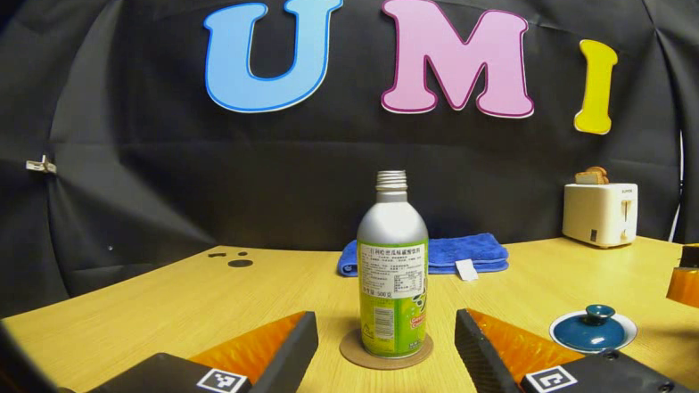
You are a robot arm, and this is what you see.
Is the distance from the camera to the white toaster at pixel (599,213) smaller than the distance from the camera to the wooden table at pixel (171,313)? No.
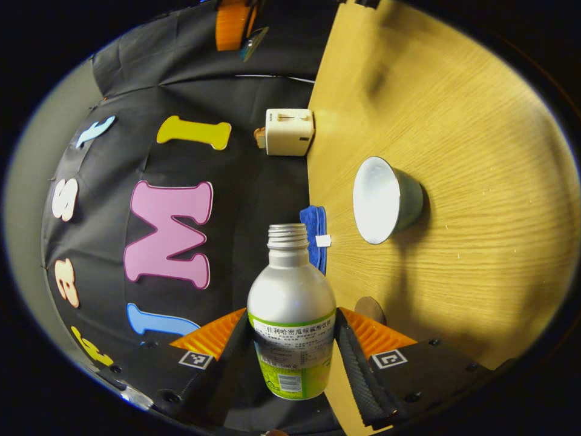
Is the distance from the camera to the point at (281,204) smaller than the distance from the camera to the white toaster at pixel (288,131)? No.
